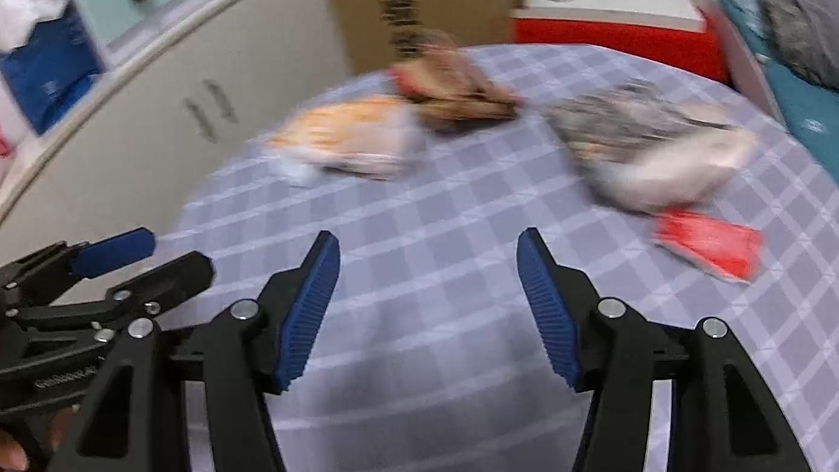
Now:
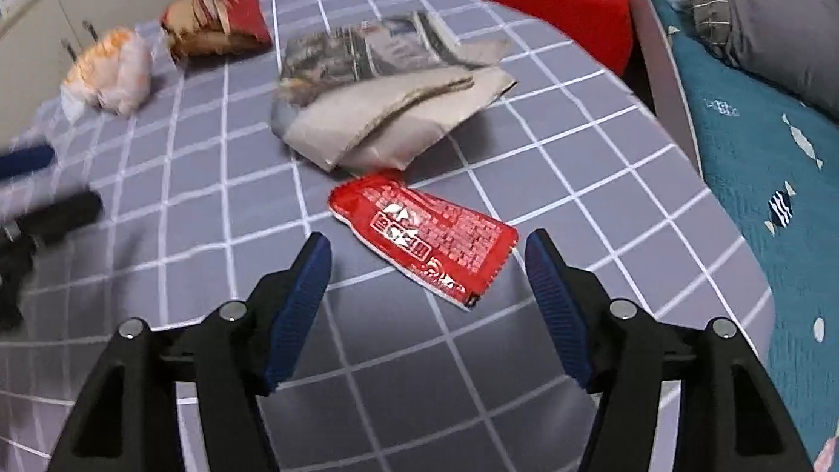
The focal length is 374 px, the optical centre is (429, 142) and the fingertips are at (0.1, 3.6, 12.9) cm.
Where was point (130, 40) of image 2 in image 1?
[393, 106]
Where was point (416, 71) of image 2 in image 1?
[689, 132]
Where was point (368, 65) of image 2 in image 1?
[639, 128]
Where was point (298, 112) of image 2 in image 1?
[619, 168]
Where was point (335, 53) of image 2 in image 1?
[608, 120]
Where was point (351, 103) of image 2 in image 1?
[675, 159]
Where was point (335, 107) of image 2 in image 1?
[663, 162]
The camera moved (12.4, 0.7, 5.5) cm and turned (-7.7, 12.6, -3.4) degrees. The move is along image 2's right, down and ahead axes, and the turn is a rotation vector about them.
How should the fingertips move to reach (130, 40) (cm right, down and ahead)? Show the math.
Same point in image 1: (393, 106)
Lens distortion: too large to triangulate
Estimated depth ≈ 17.9 cm
Right of the camera ≈ -19.5 cm
Down from the camera ≈ -6.7 cm
From the fingertips = (right, down, depth) − fingertips = (-19.5, -6.7, 17.9) − (0.1, 3.6, 12.9) = (-19.6, -10.3, 5.0) cm
Between the fingers? no
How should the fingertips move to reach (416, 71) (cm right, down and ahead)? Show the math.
Same point in image 1: (689, 132)
Lens distortion: too large to triangulate
Estimated depth ≈ 16.0 cm
Right of the camera = (x − centre x) × depth / focal length = (416 − 429) × 16.0 / 374 = -0.6 cm
Down from the camera = (y − centre y) × depth / focal length = (71 − 142) × 16.0 / 374 = -3.0 cm
From the fingertips = (right, down, depth) − fingertips = (-0.6, -3.0, 16.0) − (0.1, 3.6, 12.9) = (-0.7, -6.6, 3.1) cm
Between the fingers? no
